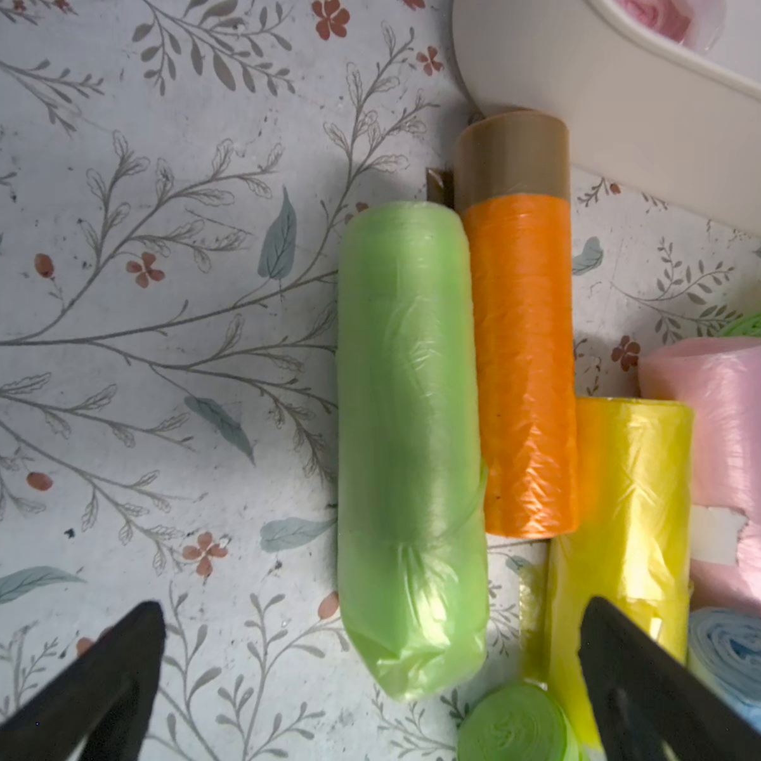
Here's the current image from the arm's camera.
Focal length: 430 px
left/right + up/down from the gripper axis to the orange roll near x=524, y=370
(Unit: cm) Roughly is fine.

6 cm to the right, 2 cm up

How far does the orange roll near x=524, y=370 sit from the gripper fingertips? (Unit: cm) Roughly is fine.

10 cm

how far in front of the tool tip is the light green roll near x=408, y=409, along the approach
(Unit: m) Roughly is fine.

0.05 m

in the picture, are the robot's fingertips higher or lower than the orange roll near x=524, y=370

lower

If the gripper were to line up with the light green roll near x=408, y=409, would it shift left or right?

right

